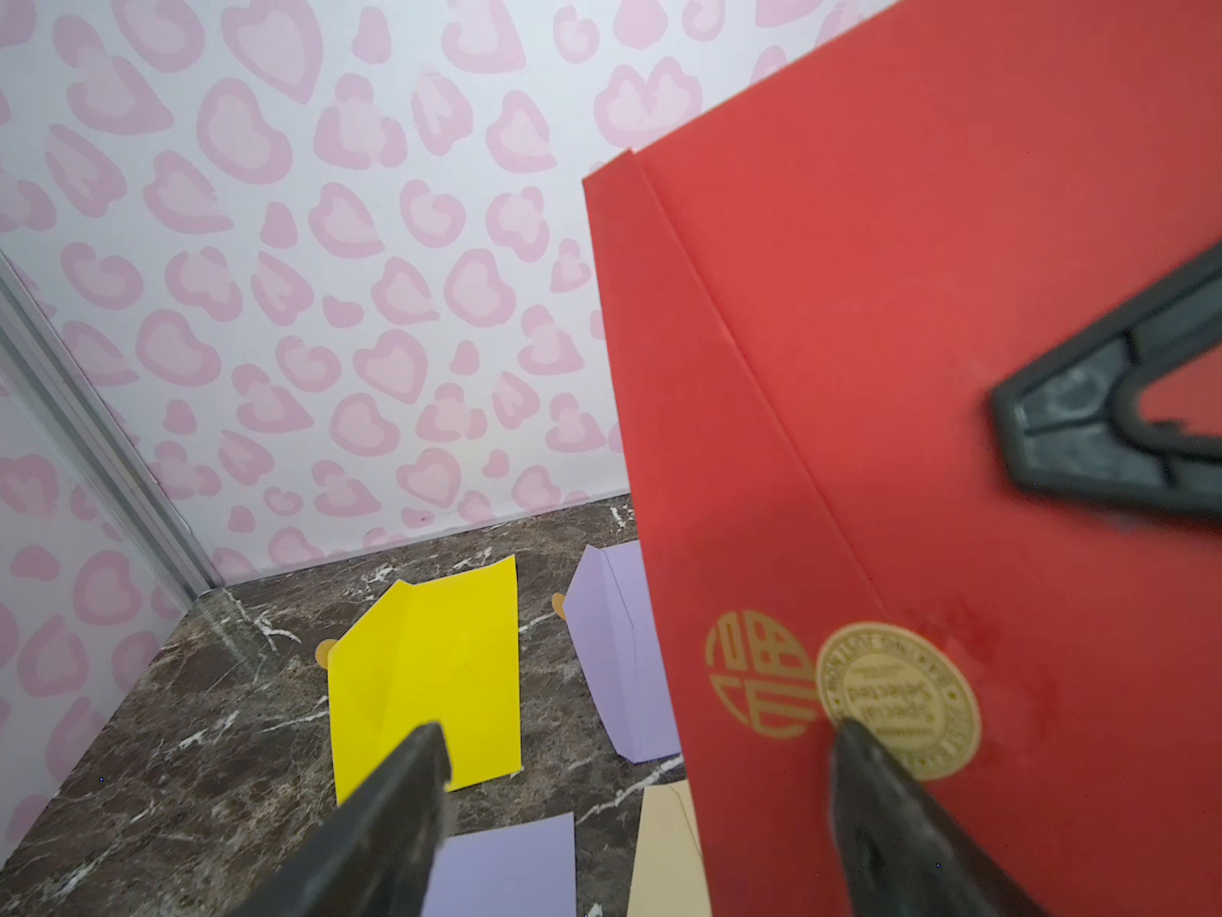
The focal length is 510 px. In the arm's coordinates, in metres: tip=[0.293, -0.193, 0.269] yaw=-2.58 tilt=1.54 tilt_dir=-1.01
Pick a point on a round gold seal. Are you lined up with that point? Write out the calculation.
Round gold seal: pixel (891, 682)
Spot straight below the gripper: below the picture
Gap right in the picture ≈ 0.043 m
Gap up in the picture ≈ -0.002 m
Picture right, in the arm's axes = (cos(yaw), sin(yaw)) = (cos(-2.58), sin(-2.58)) = (-0.846, -0.533)
Picture up, in the arm's axes = (-sin(yaw), cos(yaw)) = (0.533, -0.846)
Move = gap right × picture right + gap up × picture up = 0.043 × (-0.846, -0.533) + (-0.002) × (0.533, -0.846) = (-0.037, -0.021) m
New position = tip + move = (0.293, -0.193) + (-0.037, -0.021) = (0.256, -0.214) m
Distance to move = √((-0.037)² + (-0.021)²) = 0.043 m
Lined up (within 0.02 m)? 0.043 ≥ 0.02, so no
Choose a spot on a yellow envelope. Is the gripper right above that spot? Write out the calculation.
Yellow envelope: pixel (423, 663)
Spot straight below the gripper: below the picture
Gap right in the picture ≈ -0.206 m
Gap up in the picture ≈ 0.254 m
Picture right, in the arm's axes = (cos(yaw), sin(yaw)) = (cos(-2.58), sin(-2.58)) = (-0.846, -0.533)
Picture up, in the arm's axes = (-sin(yaw), cos(yaw)) = (0.533, -0.846)
Move = gap right × picture right + gap up × picture up = -0.206 × (-0.846, -0.533) + 0.254 × (0.533, -0.846) = (0.310, -0.105) m
New position = tip + move = (0.293, -0.193) + (0.310, -0.105) = (0.603, -0.298) m
Distance to move = √(0.310² + (-0.105)²) = 0.327 m
Lined up (within 0.02 m)? 0.327 ≥ 0.02, so no
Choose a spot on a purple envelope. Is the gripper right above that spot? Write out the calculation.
Purple envelope: pixel (606, 603)
Spot straight below the gripper: below the picture
Gap right in the picture ≈ -0.045 m
Gap up in the picture ≈ 0.295 m
Picture right, in the arm's axes = (cos(yaw), sin(yaw)) = (cos(-2.58), sin(-2.58)) = (-0.846, -0.533)
Picture up, in the arm's axes = (-sin(yaw), cos(yaw)) = (0.533, -0.846)
Move = gap right × picture right + gap up × picture up = -0.045 × (-0.846, -0.533) + 0.295 × (0.533, -0.846) = (0.195, -0.226) m
New position = tip + move = (0.293, -0.193) + (0.195, -0.226) = (0.488, -0.419) m
Distance to move = √(0.195² + (-0.226)²) = 0.298 m
Lined up (within 0.02 m)? 0.298 ≥ 0.02, so no
